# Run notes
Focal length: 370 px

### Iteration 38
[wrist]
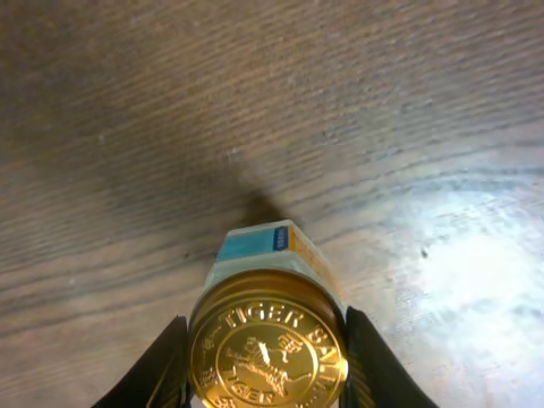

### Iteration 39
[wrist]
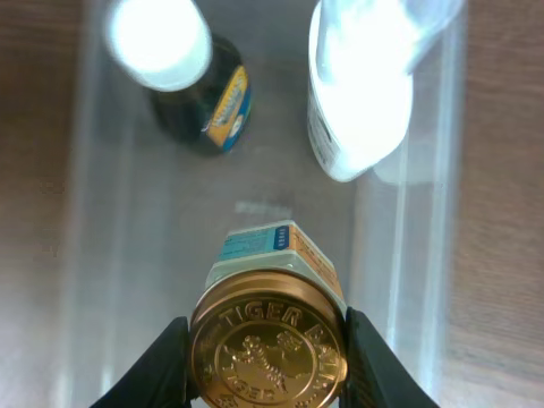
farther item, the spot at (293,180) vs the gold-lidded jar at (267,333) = The spot at (293,180).
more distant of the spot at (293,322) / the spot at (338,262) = The spot at (338,262).
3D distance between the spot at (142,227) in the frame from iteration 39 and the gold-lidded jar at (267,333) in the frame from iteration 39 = 17.3 cm.
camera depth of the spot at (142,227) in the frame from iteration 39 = 23.1 cm.
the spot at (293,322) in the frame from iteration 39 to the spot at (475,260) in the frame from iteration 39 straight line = 18.7 cm.
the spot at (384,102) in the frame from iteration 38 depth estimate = 12.6 cm.
